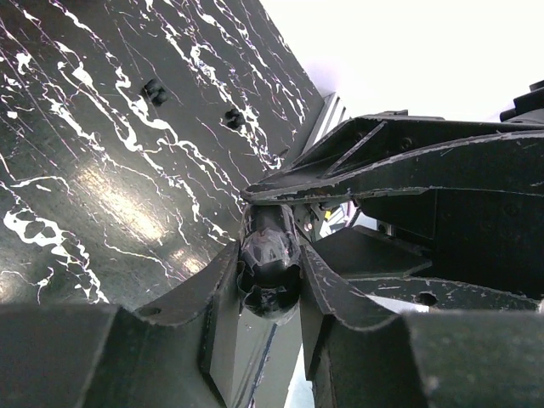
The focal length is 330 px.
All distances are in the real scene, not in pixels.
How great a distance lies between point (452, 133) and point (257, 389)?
0.363 meters

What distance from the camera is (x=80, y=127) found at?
311 millimetres

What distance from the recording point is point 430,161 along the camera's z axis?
5.01 inches

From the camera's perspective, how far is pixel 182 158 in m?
0.394

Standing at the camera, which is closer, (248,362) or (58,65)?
(58,65)

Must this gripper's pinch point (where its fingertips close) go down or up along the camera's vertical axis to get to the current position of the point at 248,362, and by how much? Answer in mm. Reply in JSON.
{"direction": "down", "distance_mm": 164}

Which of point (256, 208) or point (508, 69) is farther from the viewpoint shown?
point (508, 69)

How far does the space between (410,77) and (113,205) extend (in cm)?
66.6

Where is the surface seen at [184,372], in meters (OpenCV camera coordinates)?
(-0.016, 0.031, 0.061)

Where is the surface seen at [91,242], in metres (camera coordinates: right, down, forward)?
(-0.162, 0.032, 0.294)

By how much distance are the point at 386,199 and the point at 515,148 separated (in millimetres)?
73

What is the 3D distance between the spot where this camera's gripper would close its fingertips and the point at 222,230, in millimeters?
272

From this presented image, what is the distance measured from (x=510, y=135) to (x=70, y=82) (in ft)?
1.164

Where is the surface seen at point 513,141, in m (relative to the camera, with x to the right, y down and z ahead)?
(0.082, -0.022, 0.112)

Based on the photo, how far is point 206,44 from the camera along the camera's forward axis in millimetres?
477

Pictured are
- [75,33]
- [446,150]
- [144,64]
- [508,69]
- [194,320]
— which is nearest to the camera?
[194,320]

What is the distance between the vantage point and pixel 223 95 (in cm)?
47.8

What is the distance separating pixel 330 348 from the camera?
0.077 m

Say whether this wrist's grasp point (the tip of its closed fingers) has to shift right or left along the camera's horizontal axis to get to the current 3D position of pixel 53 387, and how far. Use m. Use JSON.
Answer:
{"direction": "left", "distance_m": 0.018}

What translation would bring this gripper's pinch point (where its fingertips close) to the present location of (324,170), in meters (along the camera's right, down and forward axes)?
(0.027, -0.037, 0.013)

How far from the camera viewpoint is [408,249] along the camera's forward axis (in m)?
0.164

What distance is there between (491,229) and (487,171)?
1.20 inches

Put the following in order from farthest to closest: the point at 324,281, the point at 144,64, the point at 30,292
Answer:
the point at 144,64, the point at 30,292, the point at 324,281

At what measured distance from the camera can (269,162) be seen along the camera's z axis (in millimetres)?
522

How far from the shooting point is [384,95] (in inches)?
30.13

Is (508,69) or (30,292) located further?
(508,69)

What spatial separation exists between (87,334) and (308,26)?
774 mm
